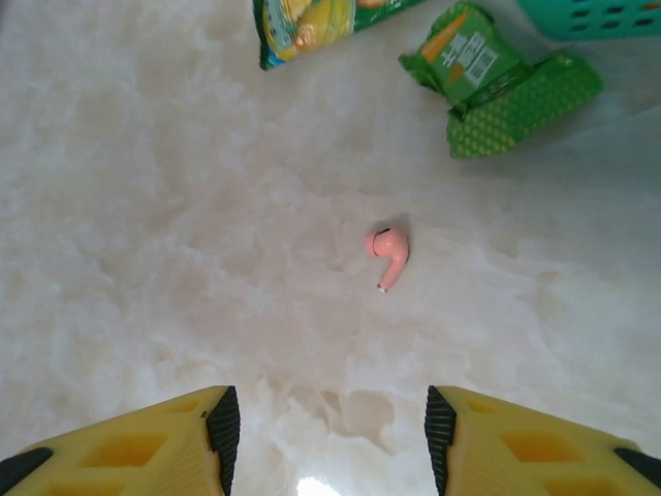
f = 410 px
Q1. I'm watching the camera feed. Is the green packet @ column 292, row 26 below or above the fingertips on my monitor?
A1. In the photo, the green packet @ column 292, row 26 is above the fingertips.

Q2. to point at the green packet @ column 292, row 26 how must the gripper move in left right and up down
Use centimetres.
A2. Adjust 2.2 cm left and 8.8 cm up.

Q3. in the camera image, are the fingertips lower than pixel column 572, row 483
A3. No.

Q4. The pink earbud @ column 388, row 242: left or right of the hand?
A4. Right.

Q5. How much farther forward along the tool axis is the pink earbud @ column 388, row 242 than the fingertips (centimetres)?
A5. Close to 11.1 cm.

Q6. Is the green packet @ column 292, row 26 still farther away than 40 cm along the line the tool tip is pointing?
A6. no

